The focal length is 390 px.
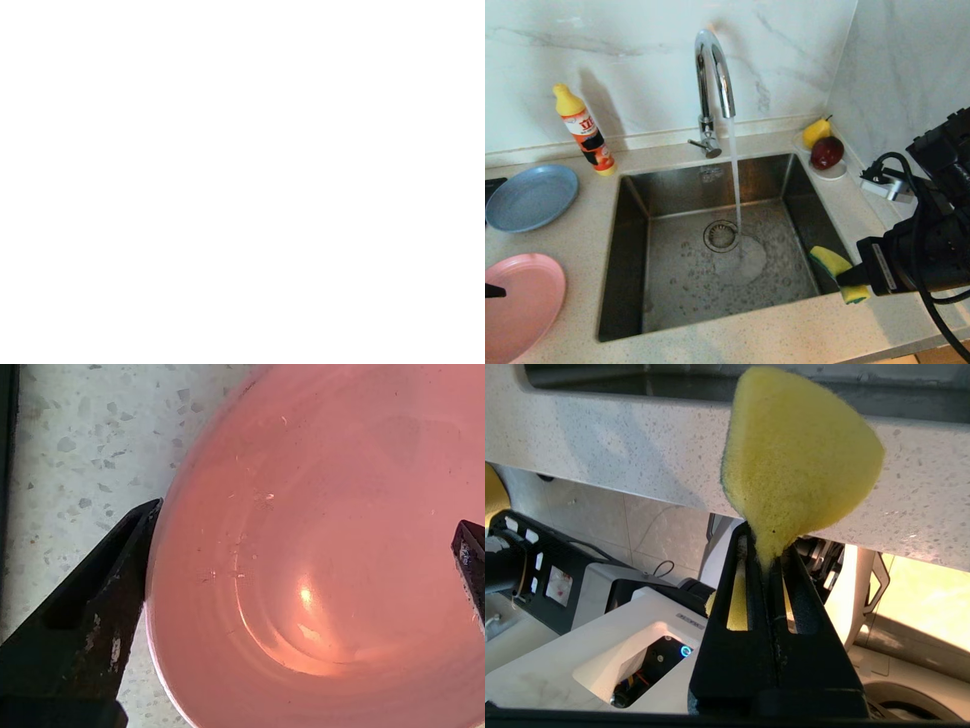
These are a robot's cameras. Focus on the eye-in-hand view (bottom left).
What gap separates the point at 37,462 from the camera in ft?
0.381

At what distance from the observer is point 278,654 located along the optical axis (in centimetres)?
15.3

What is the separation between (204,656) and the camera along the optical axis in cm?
13.4

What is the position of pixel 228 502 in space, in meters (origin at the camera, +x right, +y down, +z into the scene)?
(-0.004, -0.014, 0.126)

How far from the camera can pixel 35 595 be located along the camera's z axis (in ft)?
0.436

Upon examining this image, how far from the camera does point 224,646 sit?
14.0cm

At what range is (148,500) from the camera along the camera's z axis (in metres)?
0.125

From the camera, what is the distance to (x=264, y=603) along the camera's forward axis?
0.144 m

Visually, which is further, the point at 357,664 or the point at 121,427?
the point at 357,664

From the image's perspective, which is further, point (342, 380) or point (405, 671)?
point (405, 671)

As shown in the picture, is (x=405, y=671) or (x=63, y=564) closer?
(x=63, y=564)

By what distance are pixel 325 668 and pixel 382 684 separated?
32 mm

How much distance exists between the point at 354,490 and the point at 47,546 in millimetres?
102

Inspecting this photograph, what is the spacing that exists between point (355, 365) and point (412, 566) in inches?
3.25

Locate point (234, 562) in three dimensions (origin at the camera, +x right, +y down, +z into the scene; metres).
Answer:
(-0.002, 0.005, 0.133)

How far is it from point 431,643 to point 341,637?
49 mm

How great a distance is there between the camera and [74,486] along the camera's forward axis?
0.121m

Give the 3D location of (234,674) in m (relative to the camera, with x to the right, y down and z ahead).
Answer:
(-0.003, 0.046, 0.143)

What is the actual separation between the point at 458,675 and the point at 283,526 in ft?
0.389

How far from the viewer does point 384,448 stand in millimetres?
136

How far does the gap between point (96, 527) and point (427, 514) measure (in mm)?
120
